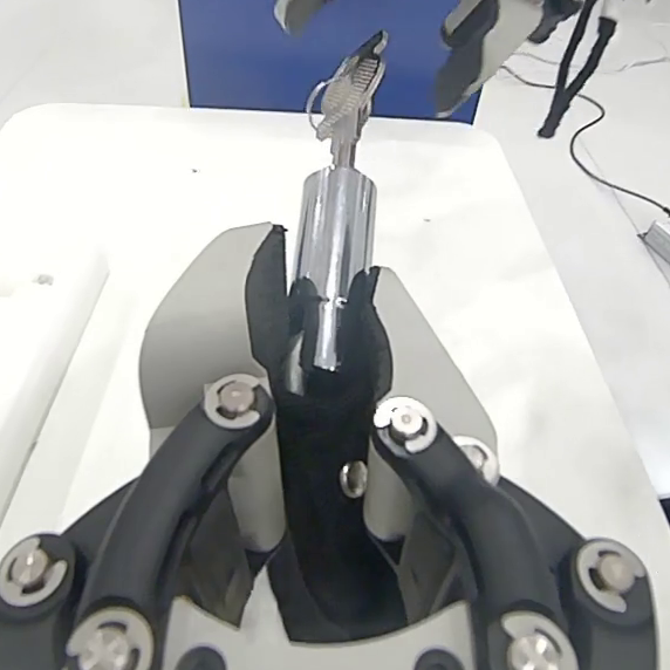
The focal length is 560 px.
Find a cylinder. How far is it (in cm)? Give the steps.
Position in the image: (335, 239)
Edge pixels: (295, 265), (360, 270)
Size in pixels = √((360 - 295)² + (270 - 265)²) = 65 px
True size ≈ 1.5 cm
Distance from the camera = focal length × true size / size in pixels = 560 × 1.5 / 65 = 12.9 cm
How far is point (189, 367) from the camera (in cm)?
10.2
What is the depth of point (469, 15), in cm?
19.7
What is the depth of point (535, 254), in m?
0.537
